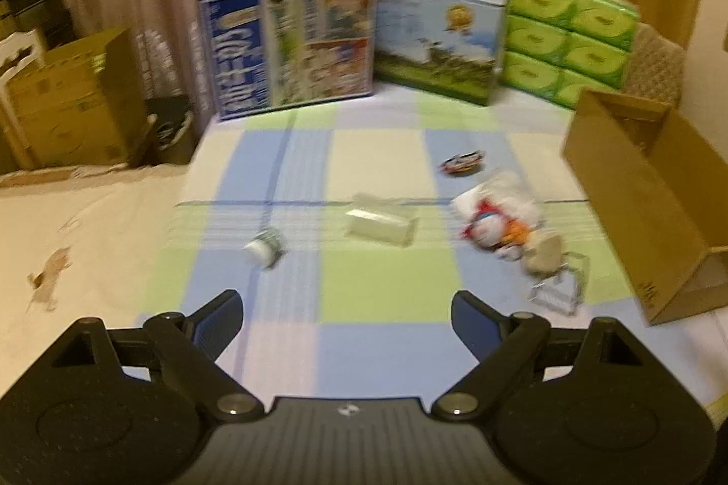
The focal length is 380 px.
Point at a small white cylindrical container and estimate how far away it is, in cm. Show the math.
Pixel: (264, 249)
Opposite edges: (255, 260), (281, 234)
Size in the image = √((281 − 255)² + (260 − 234)²) = 37 px
Real size ≈ 3.9 cm
Depth = focal length × real size / size in the image = 380 × 3.9 / 37 = 40.1 cm
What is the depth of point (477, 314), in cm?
11.6
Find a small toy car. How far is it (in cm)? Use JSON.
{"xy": [463, 163], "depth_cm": 49.7}
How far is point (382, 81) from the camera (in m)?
0.72
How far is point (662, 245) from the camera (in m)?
0.30
